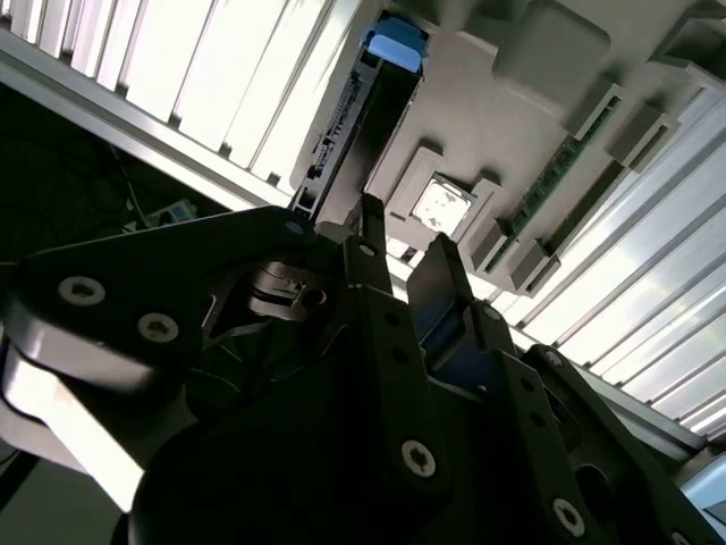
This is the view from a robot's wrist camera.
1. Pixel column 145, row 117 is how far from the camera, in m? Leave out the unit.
0.315
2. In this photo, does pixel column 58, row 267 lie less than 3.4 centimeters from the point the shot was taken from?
no
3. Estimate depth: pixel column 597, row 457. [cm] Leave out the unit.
9.7
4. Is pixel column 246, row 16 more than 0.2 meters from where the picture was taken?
yes
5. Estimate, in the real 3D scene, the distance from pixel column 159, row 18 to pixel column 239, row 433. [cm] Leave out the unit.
30.5
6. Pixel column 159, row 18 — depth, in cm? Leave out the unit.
28.3
